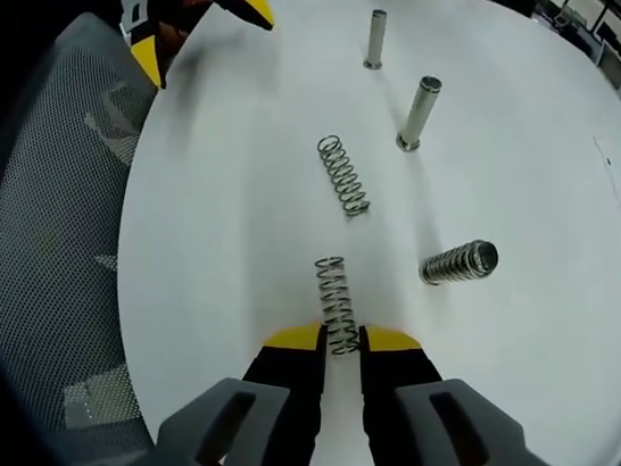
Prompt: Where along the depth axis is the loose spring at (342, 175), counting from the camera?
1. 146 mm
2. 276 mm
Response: 1. 146 mm

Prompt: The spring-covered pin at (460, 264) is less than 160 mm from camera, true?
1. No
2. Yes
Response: 2. Yes

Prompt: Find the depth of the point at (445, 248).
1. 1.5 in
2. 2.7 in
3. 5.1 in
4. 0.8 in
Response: 3. 5.1 in

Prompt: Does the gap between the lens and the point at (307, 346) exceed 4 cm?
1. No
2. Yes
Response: 2. Yes

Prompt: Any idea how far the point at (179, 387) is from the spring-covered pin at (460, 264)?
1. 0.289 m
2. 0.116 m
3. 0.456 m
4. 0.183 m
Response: 4. 0.183 m

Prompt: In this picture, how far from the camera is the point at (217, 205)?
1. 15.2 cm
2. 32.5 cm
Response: 1. 15.2 cm

